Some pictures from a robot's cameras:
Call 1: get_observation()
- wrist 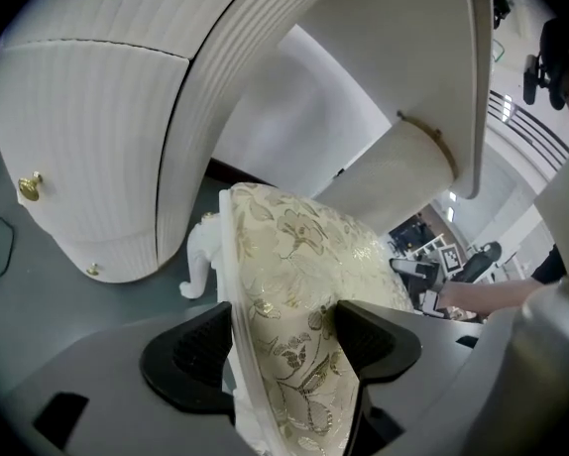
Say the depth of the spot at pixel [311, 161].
Depth: 29.8 in.

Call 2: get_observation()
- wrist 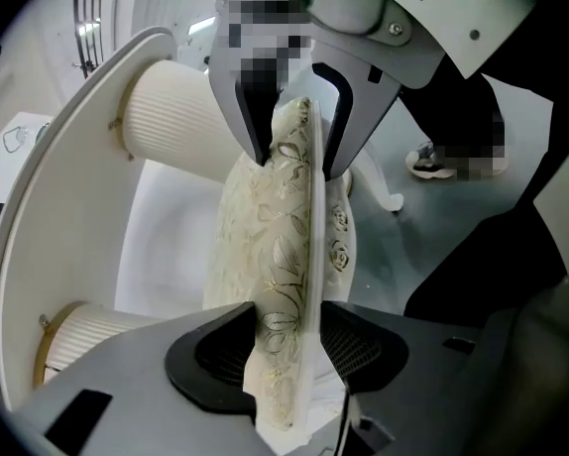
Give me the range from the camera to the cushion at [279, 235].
It's 3.8 in away.

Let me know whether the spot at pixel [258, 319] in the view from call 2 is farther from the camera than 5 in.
no

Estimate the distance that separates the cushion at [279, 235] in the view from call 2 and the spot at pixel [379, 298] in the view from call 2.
approx 17.8 in

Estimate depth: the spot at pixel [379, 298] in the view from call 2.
Around 15.0 in.

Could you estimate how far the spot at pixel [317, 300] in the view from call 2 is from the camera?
Maybe 3.4 in.

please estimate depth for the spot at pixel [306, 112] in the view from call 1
Around 21.9 in.

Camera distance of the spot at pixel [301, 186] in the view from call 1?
About 35.1 in.

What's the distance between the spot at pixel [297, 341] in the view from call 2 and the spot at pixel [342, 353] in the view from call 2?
Around 1.1 in, point to point.

